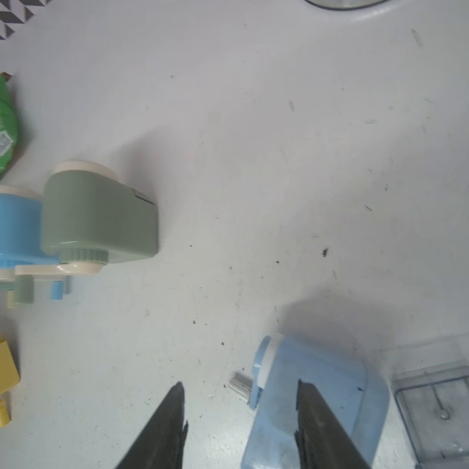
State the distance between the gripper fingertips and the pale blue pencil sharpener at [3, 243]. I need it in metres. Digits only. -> 0.242
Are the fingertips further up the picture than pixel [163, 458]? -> yes
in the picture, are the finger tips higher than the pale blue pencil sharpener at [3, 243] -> no
